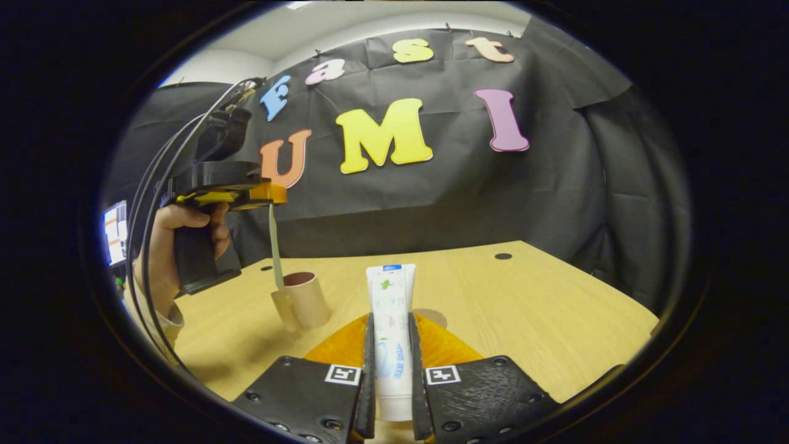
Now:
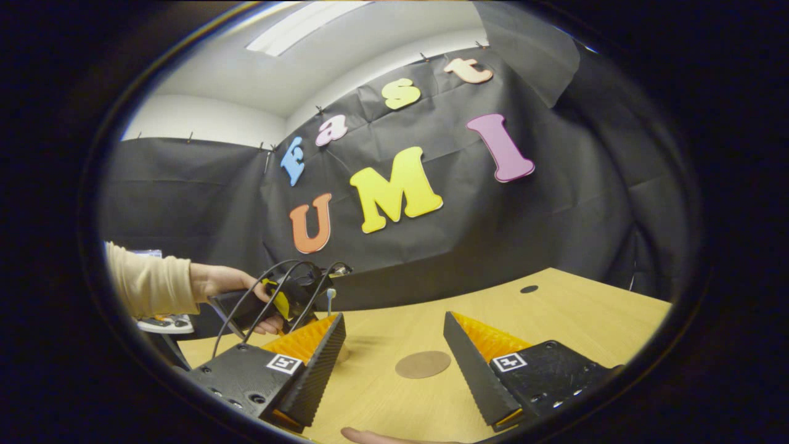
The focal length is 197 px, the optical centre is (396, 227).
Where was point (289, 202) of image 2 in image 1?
[262, 137]
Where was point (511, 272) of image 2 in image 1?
[484, 237]
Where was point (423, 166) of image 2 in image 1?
[419, 117]
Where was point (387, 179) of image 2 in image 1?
[378, 123]
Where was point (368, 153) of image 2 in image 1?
[362, 97]
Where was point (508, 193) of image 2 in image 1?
[499, 162]
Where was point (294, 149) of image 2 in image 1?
[279, 86]
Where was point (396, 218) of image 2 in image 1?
[380, 162]
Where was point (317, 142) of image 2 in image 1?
[307, 80]
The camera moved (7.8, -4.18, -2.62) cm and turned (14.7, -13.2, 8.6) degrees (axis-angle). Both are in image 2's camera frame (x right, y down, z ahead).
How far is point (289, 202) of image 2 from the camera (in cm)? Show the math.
In image 1: (262, 137)
Lens distortion: too large to triangulate
Estimated depth ~ 112.0 cm
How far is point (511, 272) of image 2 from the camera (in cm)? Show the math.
In image 1: (484, 237)
Lens distortion: too large to triangulate
Estimated depth ~ 55.5 cm
